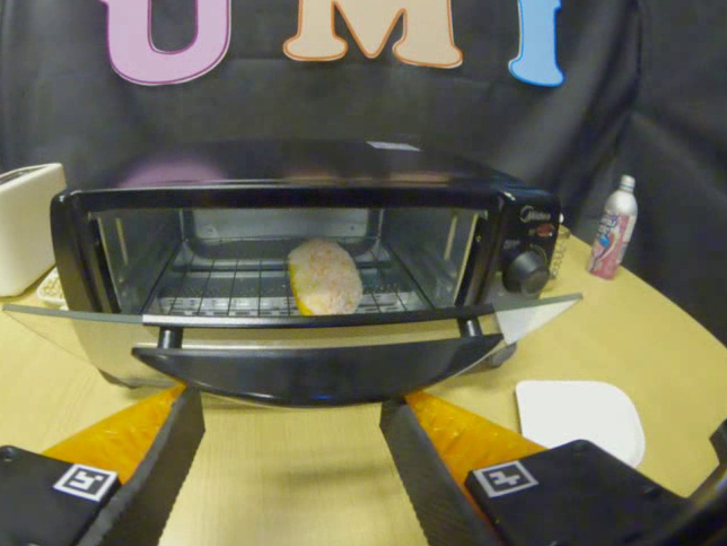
What is the depth value of the white plate at [579, 416]? (in centimeters) -> 26.6 cm
What is the depth value of the point at [496, 406]? (in centimeters) -> 29.4 cm
Say how far the small bottle at [613, 227] is from the white toaster at [3, 227]. (in centimeters) -> 90.1 cm
Measure the point at [250, 287] to the white plate at [579, 416], straight line. (in centimeters) -> 34.1 cm
How much farther from the camera is the small bottle at [613, 227] than the white toaster at [3, 227]? (in centimeters) -> 21.9 cm
What distance is there between the point at [567, 109] and the point at [255, 120]? (in centimeters) -> 72.0 cm
